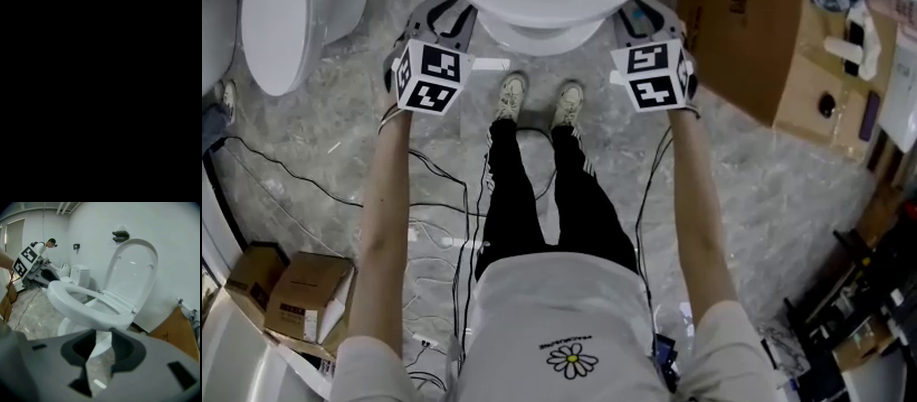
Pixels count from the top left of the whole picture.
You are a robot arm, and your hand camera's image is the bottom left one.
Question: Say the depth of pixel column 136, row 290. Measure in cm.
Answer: The depth is 39.0 cm.

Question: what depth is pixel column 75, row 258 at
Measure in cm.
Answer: Its depth is about 128.4 cm.

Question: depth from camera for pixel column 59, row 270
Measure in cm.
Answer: That's 131.0 cm.

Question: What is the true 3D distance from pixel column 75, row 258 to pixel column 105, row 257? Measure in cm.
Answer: Straight line: 106.6 cm.

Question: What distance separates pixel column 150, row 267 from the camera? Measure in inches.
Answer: About 10.9 in from the camera.

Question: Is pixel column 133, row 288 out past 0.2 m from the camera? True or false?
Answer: true

